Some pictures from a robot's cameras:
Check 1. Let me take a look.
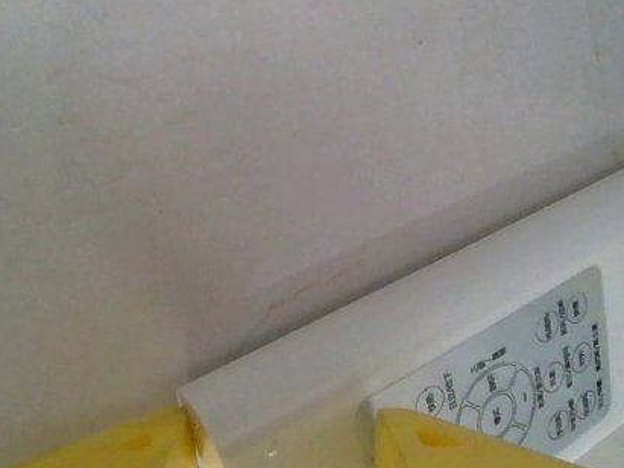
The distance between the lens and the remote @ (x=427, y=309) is 105 millimeters.
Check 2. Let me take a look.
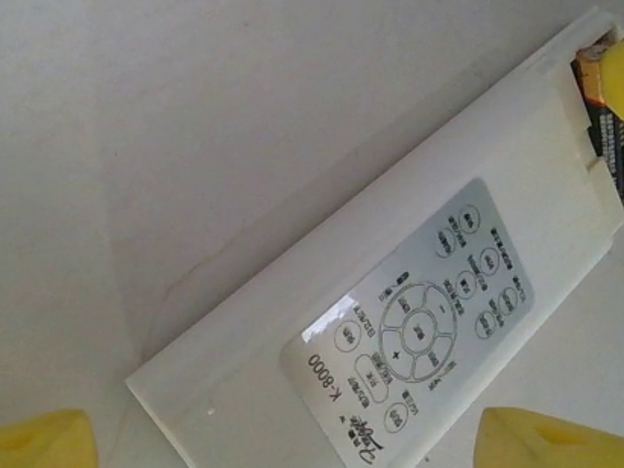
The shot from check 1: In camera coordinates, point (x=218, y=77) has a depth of 90 millimeters.
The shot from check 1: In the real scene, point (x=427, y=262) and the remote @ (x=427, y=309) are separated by 18 millimeters, point to point.
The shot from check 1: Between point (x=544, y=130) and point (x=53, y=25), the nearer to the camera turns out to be point (x=53, y=25).
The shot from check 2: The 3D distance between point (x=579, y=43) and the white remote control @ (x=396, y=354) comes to 95 millimeters.
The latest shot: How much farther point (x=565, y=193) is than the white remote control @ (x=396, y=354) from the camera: 26 millimeters.
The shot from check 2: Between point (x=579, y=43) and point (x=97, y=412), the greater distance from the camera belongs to point (x=579, y=43).
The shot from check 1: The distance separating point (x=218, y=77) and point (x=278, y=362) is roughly 45 millimeters.
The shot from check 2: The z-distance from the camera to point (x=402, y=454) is 124 millimeters.
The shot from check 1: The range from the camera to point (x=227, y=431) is 87 millimeters.
